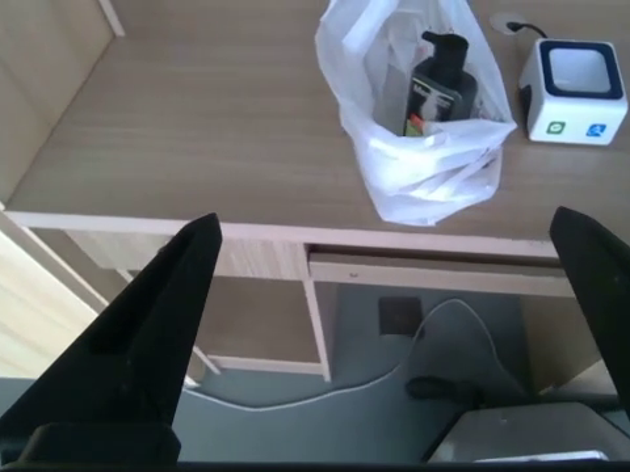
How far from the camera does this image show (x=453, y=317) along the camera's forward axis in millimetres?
1124

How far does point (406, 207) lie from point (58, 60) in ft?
1.551

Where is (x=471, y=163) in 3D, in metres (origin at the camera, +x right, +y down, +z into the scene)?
(0.154, -0.071, 0.416)

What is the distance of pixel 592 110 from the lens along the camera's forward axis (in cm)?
46.0

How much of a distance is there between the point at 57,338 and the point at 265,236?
1.864 feet

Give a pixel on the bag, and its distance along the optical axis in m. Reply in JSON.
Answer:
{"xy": [429, 168], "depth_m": 0.384}

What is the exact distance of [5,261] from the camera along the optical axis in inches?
22.14

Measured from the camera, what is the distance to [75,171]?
517 mm

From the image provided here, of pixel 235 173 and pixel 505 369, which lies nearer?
pixel 235 173

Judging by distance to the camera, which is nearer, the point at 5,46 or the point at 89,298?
the point at 5,46

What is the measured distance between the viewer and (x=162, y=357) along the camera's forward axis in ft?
0.315

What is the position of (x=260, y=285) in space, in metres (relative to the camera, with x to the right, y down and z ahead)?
(-0.130, 0.123, 1.076)

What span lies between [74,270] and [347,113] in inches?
17.18

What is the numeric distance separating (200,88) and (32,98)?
19.0cm

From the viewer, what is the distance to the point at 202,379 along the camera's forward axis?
1.095 m

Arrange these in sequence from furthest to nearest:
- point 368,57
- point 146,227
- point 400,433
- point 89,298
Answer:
1. point 400,433
2. point 89,298
3. point 368,57
4. point 146,227

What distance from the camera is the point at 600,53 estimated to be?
490mm

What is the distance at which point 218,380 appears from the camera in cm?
109.4
